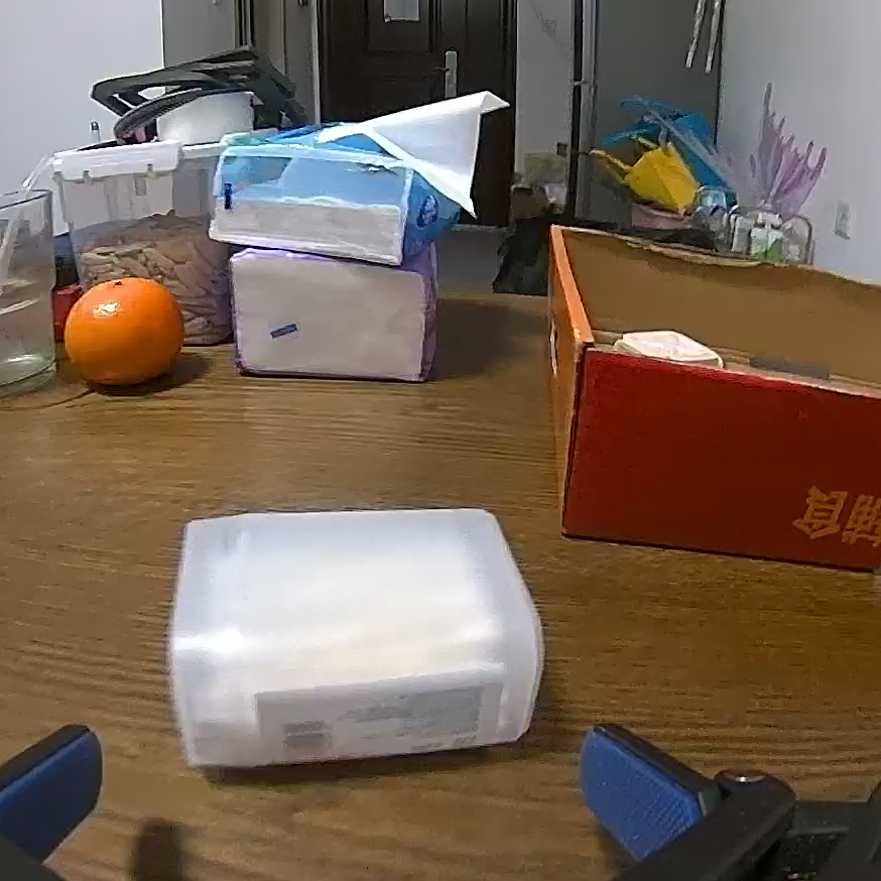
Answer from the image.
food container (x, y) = column 136, row 226
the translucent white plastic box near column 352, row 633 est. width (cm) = 8.3
